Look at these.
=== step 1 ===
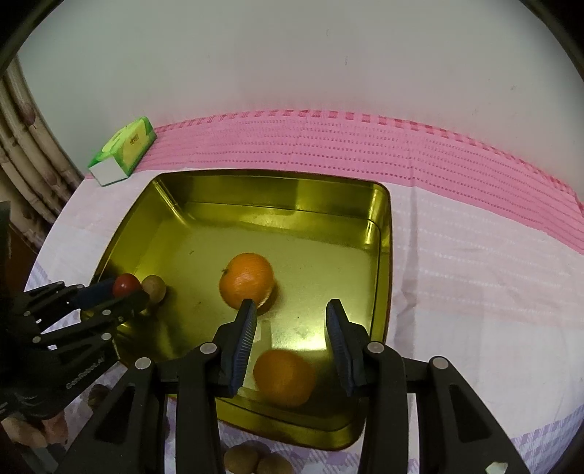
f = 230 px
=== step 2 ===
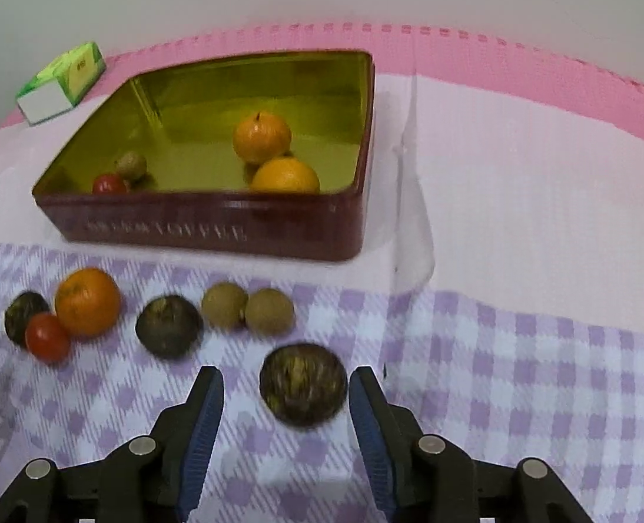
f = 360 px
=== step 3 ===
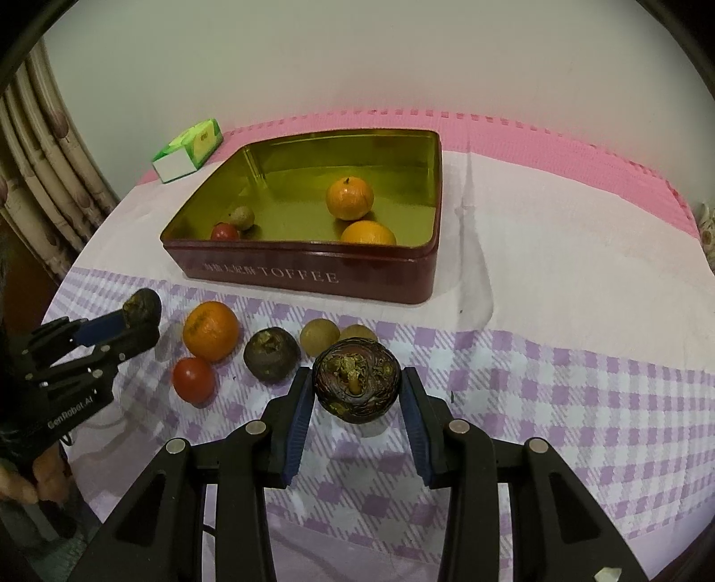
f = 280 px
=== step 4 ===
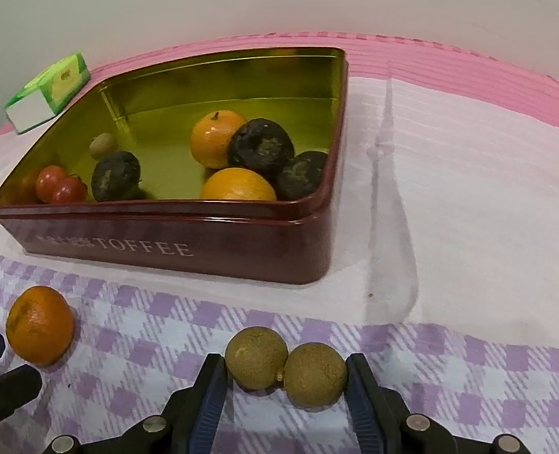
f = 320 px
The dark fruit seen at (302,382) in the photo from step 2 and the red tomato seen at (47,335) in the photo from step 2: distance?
14.8 cm.
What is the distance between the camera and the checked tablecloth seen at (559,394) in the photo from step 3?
12.9 cm.
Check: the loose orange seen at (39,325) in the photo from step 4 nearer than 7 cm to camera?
No.
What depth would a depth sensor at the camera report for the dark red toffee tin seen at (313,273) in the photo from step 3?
17.9 cm.
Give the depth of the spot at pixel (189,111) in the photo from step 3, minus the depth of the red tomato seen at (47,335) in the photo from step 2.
28.8 cm.
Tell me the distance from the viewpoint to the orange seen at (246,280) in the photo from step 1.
14.2 cm.
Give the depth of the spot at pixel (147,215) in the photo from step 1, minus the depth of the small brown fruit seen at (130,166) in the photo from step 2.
-3.9 cm.
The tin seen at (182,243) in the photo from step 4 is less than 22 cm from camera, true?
Yes.
